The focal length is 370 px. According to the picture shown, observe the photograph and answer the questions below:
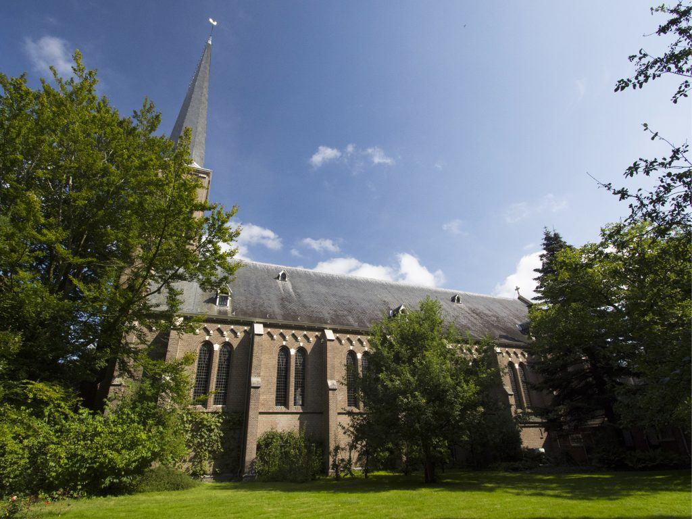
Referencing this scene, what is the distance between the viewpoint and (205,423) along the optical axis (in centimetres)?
1961

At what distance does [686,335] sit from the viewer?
7867 millimetres

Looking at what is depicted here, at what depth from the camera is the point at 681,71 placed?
725 cm

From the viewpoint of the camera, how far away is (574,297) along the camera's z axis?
50.4ft

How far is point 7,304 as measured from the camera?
11.6 metres

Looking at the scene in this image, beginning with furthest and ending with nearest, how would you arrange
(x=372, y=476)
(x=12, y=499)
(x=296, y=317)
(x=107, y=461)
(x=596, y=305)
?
(x=296, y=317), (x=372, y=476), (x=596, y=305), (x=107, y=461), (x=12, y=499)

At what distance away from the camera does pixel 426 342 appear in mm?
16641

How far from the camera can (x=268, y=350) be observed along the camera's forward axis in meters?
22.9

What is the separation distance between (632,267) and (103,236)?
59.7 ft

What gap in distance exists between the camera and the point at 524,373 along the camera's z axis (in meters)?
28.7

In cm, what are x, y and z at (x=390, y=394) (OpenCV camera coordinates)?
(183, 550, 1514)

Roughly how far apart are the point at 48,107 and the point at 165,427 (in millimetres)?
13239

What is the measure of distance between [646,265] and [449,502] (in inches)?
322

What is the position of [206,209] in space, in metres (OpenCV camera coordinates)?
(-4.91, -1.75, 13.05)

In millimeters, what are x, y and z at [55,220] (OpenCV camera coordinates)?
(-10613, -1418, 13547)

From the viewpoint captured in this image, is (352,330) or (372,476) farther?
(352,330)

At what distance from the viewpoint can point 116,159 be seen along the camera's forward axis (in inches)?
565

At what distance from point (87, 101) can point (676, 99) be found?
747 inches

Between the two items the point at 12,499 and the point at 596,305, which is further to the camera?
the point at 596,305

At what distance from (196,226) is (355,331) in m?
14.7

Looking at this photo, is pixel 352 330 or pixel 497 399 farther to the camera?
pixel 352 330

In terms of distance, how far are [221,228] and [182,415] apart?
11189 mm

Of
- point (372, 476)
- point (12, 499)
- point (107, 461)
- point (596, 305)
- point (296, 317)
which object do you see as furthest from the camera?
point (296, 317)
